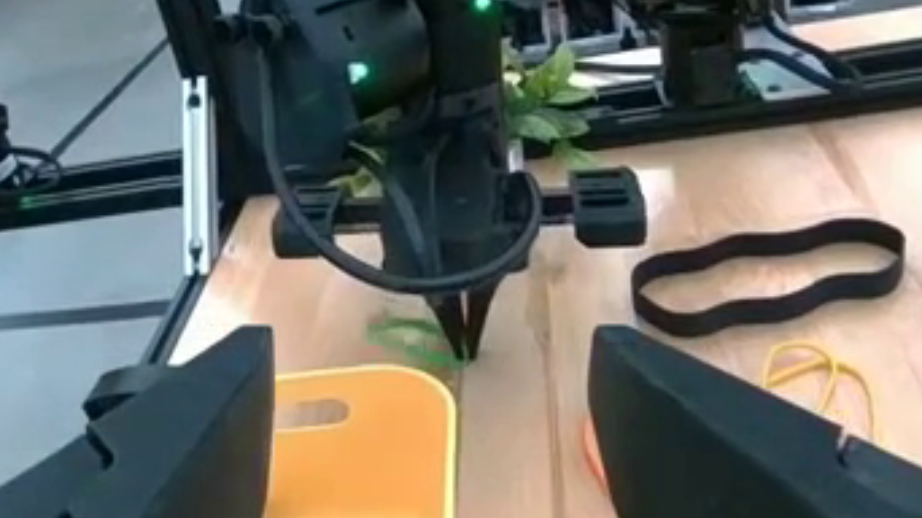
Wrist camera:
The orange-yellow bin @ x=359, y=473 is located 284 mm from the end effector's fingertips.
